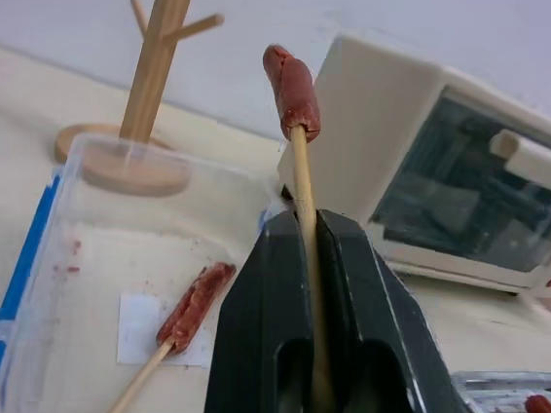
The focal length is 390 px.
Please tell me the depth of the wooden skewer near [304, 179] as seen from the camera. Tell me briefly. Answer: The camera is 10.5 cm from the wooden skewer near [304, 179].
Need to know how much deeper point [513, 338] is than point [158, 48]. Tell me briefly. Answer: 5.8 cm more distance.
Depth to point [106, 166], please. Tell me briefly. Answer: Roughly 33.6 cm from the viewpoint.
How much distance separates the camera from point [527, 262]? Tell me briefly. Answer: That's 41.7 cm.
